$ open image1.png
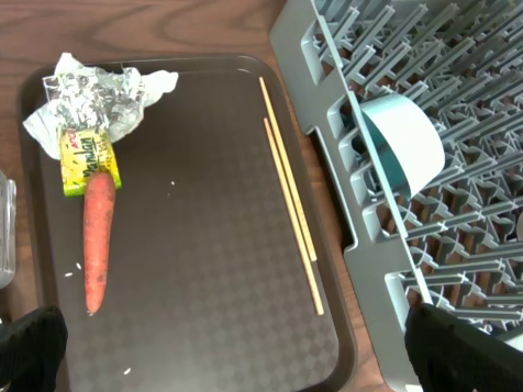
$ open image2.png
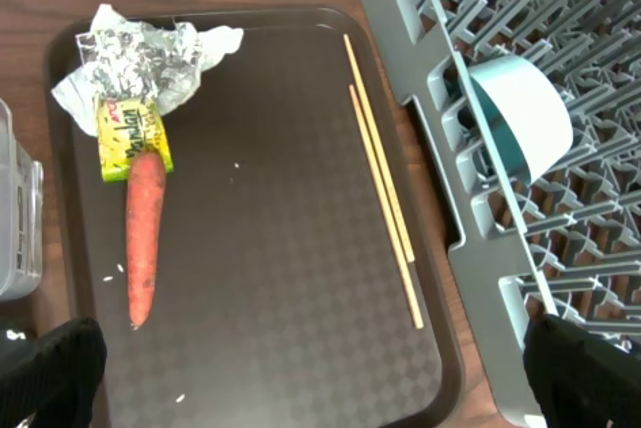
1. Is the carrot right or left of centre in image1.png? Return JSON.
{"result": "left"}
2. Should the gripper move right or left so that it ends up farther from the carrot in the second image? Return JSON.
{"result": "right"}
